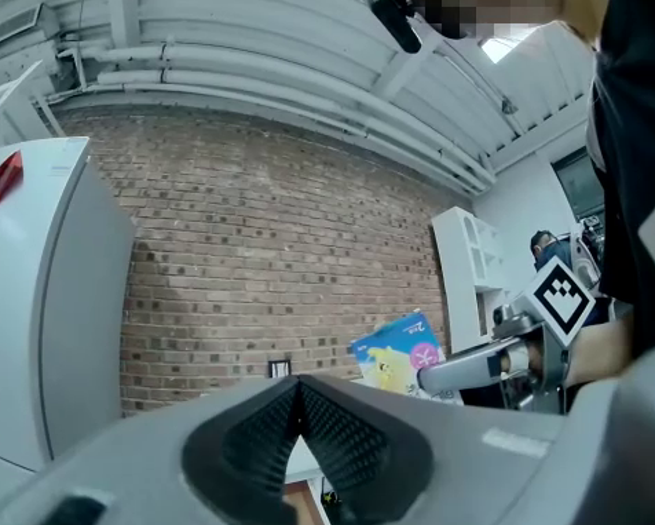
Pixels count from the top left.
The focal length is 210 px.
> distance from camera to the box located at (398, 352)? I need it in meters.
It's about 0.212 m away.
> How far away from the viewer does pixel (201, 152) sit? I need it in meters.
Looks like 1.040 m.
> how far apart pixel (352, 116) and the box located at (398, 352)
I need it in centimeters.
Looks like 169.9 cm.
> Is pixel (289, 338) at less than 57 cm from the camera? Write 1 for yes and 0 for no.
0
